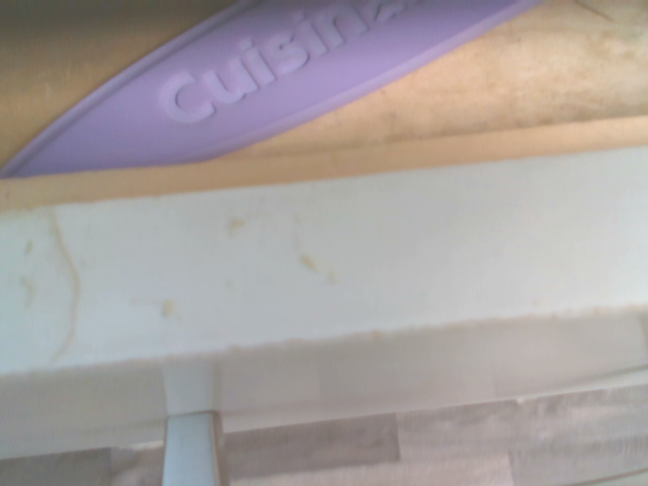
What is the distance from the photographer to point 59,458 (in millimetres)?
831

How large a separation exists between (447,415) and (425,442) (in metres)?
0.05

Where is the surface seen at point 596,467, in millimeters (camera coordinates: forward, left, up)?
(832, -365, -308)

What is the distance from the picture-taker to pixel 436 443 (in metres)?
0.84

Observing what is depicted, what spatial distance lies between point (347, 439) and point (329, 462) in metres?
0.04

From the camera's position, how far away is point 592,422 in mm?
850

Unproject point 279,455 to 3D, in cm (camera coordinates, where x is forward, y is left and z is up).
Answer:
(83.2, 6.1, -29.3)

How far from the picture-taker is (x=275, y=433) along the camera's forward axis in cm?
84.1

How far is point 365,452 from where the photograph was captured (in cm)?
83.4

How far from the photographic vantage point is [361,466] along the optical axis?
829 millimetres

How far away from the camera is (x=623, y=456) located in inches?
32.94

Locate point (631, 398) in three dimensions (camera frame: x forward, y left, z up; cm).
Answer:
(86.1, -42.5, -22.3)

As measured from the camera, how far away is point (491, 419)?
849 mm

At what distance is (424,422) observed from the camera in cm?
84.7

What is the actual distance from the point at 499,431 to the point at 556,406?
8.8cm
